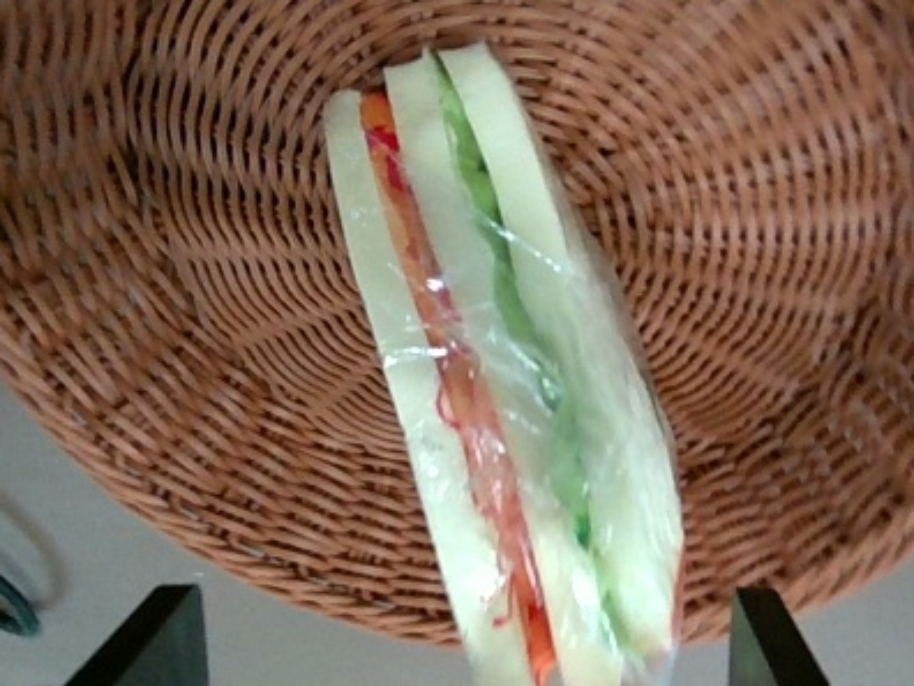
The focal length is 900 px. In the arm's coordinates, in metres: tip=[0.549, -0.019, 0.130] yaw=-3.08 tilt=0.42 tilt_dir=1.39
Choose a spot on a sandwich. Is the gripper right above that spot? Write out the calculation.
Sandwich: pixel (504, 398)
Going straight down, the gripper lands at: (502, 458)
Gap right in the image ≈ -0.001 m
Gap up in the image ≈ 0.010 m
Image right, in the arm's axes = (cos(yaw), sin(yaw)) = (cos(-3.08), sin(-3.08)) = (-0.998, -0.062)
Image up, in the arm's axes = (-sin(yaw), cos(yaw)) = (0.062, -0.998)
Move = gap right × image right + gap up × image up = -0.001 × (-0.998, -0.062) + 0.010 × (0.062, -0.998) = (0.002, -0.010) m
New position = tip + move = (0.549, -0.019) + (0.002, -0.010) = (0.551, -0.029) m
Distance to move = √(0.002² + (-0.010)²) = 0.010 m
Lined up (within 0.02 m)? 0.010 < 0.02, so yes
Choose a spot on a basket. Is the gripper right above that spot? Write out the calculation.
Basket: pixel (850, 93)
Going straight down, the gripper lands at: (502, 458)
Gap right in the image ≈ 0.079 m
Gap up in the image ≈ 0.056 m
Image right, in the arm's axes = (cos(yaw), sin(yaw)) = (cos(-3.08), sin(-3.08)) = (-0.998, -0.062)
Image up, in the arm's axes = (-sin(yaw), cos(yaw)) = (0.062, -0.998)
Move = gap right × image right + gap up × image up = 0.079 × (-0.998, -0.062) + 0.056 × (0.062, -0.998) = (-0.075, -0.061) m
New position = tip + move = (0.549, -0.019) + (-0.075, -0.061) = (0.474, -0.080) m
Distance to move = √((-0.075)² + (-0.061)²) = 0.097 m
Lined up (within 0.02 m)? 0.097 ≥ 0.02, so no
